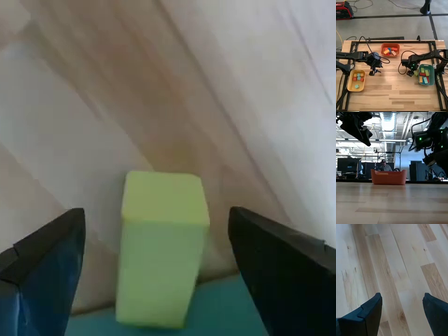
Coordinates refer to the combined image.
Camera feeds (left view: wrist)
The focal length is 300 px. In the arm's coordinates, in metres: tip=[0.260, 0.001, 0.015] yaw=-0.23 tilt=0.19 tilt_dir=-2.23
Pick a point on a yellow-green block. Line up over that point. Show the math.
Yellow-green block: pixel (164, 245)
Spot straight below the gripper: (160, 220)
Error right in the image: about 0.001 m
Error up in the image: about 0.001 m
Image right, in the arm's axes = (cos(yaw), sin(yaw)) = (cos(-0.23), sin(-0.23)) = (0.974, -0.228)
Image up, in the arm's axes = (-sin(yaw), cos(yaw)) = (0.228, 0.974)
Move = error right * image right + error up * image up = 0.001 * (0.974, -0.228) + 0.001 * (0.228, 0.974) = (0.001, 0.001) m
New position = tip + move = (0.260, 0.001) + (0.001, 0.001) = (0.261, 0.002) m
Length of the move = sqrt(0.001^2 + 0.001^2) = 0.001 m
Already lined up (within 0.02 m)? 0.001 < 0.02, so yes
